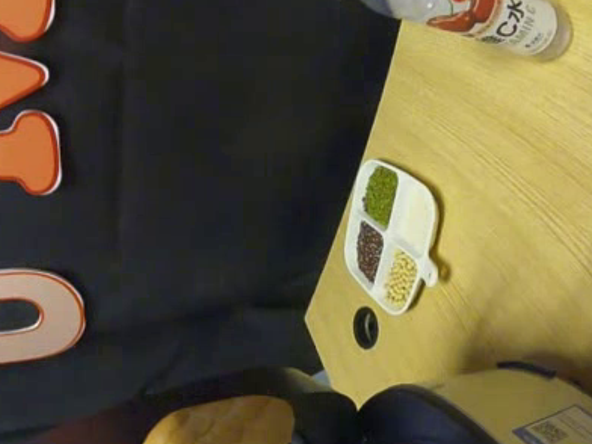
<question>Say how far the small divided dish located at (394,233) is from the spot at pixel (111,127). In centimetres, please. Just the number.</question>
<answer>35.0</answer>
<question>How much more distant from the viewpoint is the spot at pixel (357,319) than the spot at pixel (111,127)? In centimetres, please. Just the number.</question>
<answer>17.5</answer>
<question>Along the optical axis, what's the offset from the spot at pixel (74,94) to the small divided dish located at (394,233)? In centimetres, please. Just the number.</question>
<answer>9.0</answer>
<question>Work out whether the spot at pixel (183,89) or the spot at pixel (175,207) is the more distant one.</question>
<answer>spot at pixel (175,207)</answer>
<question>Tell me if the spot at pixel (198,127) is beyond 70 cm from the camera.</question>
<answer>No.</answer>
